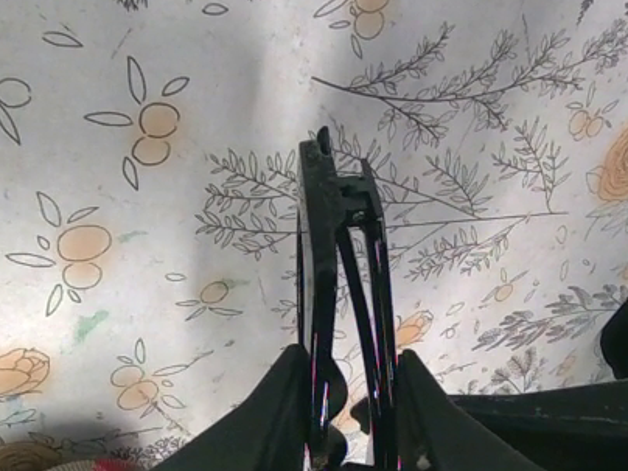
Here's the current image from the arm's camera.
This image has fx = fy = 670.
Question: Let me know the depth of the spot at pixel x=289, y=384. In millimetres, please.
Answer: about 118 millimetres

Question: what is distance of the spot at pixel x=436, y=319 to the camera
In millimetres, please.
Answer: about 263 millimetres

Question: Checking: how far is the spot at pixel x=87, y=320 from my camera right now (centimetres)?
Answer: about 18.4 centimetres

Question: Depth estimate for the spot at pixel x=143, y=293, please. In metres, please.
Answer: about 0.188 metres

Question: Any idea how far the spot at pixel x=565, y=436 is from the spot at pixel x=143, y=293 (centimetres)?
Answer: about 11.6 centimetres

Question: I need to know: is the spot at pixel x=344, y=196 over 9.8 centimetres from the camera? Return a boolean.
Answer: true

